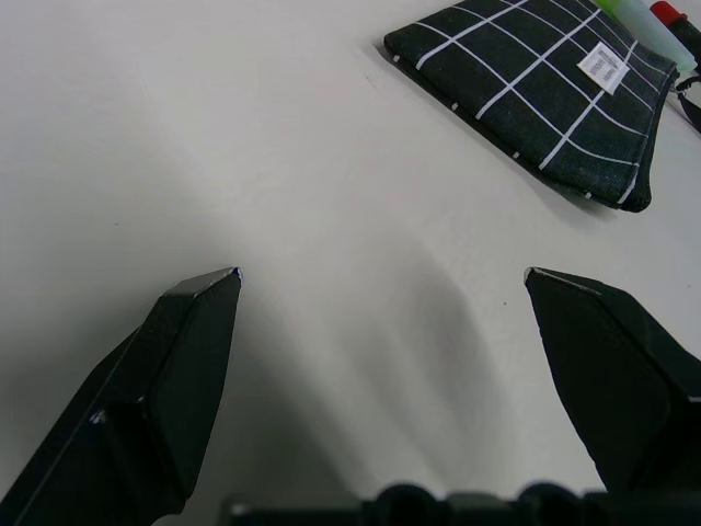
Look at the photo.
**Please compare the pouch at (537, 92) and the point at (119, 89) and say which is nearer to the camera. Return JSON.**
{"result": "point at (119, 89)"}

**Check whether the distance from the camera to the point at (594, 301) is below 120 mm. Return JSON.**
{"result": true}

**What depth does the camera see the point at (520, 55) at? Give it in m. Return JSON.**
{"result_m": 0.209}

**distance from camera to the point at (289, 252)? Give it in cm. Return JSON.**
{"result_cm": 12.2}

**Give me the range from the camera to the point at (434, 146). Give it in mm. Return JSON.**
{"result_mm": 173}

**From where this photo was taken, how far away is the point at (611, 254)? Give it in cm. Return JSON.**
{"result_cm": 17.8}

